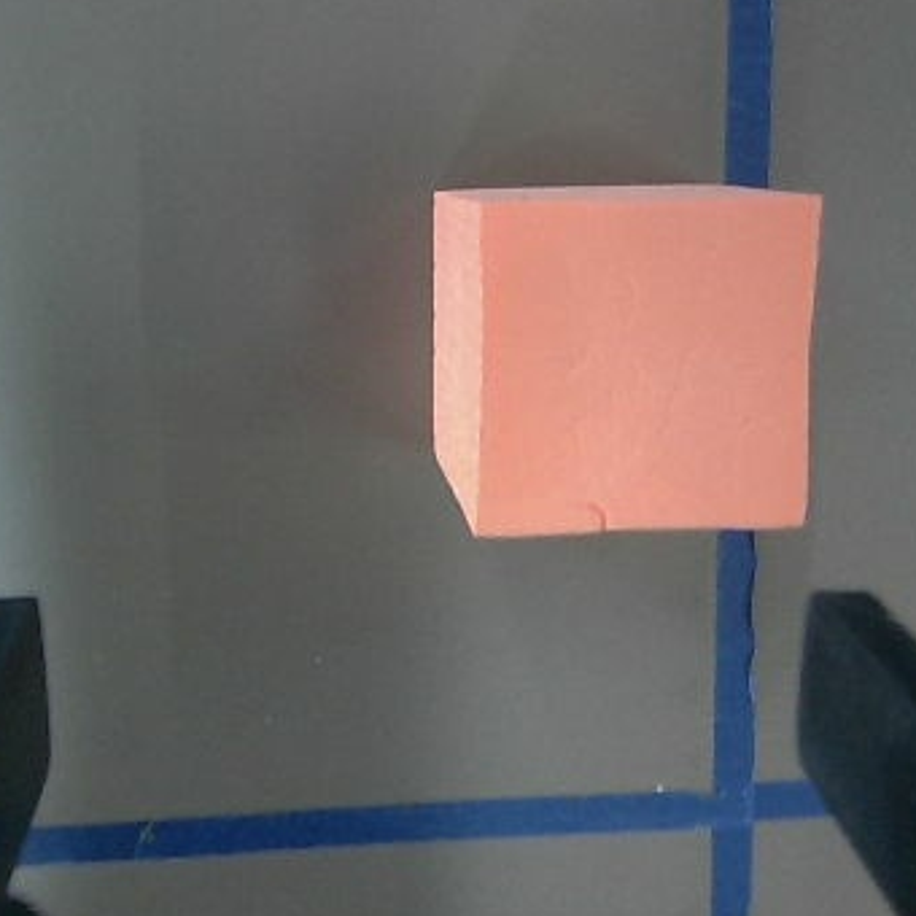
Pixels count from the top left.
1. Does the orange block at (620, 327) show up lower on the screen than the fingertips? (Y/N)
N.
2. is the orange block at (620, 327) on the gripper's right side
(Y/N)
Y
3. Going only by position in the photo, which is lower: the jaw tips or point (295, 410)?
In the photo, the jaw tips appear lower than point (295, 410).
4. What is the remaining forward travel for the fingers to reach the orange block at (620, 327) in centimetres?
Along where the gripper points, the separation between its tips and the orange block at (620, 327) is 7.2 centimeters.
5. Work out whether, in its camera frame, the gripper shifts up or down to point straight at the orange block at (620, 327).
In the wrist camera frame, the gripper points at the orange block at (620, 327) by going up.
